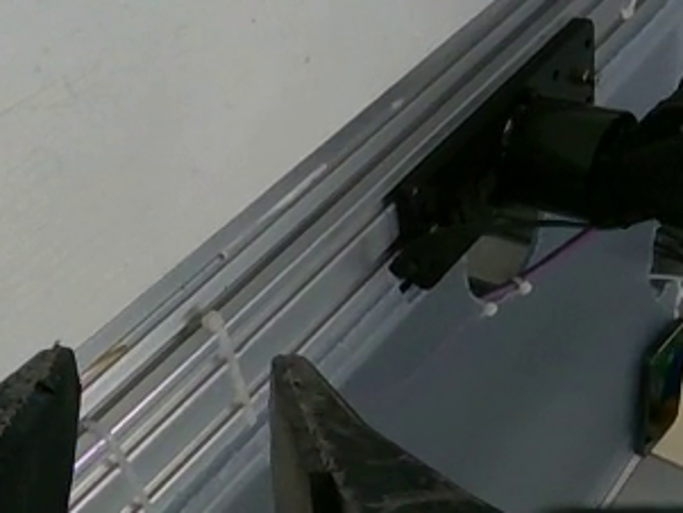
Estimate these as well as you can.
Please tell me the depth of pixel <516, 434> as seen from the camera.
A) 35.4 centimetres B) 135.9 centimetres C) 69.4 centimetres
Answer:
C
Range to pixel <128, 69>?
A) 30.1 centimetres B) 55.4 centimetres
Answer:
A
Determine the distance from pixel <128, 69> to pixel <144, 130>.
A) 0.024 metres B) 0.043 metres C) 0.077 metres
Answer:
A
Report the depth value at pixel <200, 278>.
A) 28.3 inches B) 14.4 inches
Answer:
B
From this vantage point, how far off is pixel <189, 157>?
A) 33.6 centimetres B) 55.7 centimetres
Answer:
A
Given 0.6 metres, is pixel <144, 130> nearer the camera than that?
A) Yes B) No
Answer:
A
